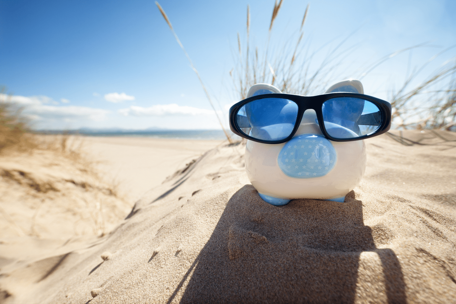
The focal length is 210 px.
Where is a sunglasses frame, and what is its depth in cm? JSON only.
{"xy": [318, 110], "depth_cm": 17.5}
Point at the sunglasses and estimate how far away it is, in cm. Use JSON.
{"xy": [328, 111], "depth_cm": 17.9}
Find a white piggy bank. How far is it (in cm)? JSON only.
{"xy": [305, 159], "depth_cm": 16.4}
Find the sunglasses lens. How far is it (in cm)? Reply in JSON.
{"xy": [267, 118], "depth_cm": 18.9}
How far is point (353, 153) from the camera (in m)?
0.174
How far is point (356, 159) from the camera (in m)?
0.175
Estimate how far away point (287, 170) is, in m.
0.170
